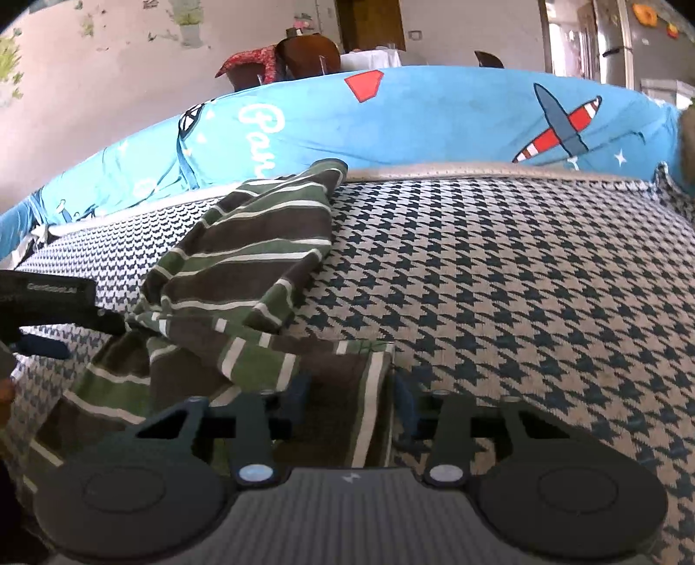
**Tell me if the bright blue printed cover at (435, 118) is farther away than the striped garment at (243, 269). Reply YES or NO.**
YES

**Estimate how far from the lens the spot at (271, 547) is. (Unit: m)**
0.038

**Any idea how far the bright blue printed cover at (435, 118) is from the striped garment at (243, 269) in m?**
0.347

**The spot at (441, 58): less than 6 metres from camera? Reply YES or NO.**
YES

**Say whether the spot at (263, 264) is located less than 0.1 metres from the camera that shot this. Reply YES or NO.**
NO

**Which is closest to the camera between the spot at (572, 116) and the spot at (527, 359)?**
spot at (527, 359)

